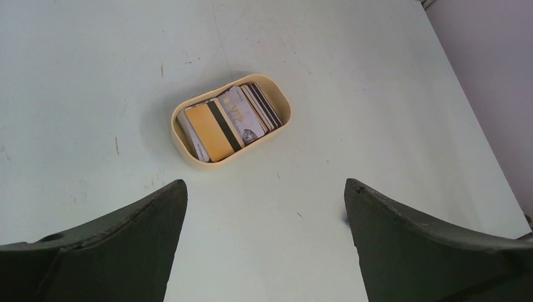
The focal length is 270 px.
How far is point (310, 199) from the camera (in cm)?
45.0
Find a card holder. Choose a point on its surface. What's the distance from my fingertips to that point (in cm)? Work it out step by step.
Where the fingertips would meet: pixel (265, 184), depth ≈ 14.9 cm
Card holder: pixel (269, 87), depth ≈ 45.2 cm
Ahead = object depth - fingertip depth = 45.2 - 14.9 = 30.3 cm
Right of the fingertips ≈ 0.4 cm
Down from the fingertips ≈ -12.5 cm
Total distance = sqrt(ahead^2 + right^2 + down^2) = sqrt(30.3^2 + 0.4^2 + (-12.5)^2) = 32.8 cm
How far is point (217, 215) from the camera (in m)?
0.385
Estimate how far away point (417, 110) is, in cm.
63.8
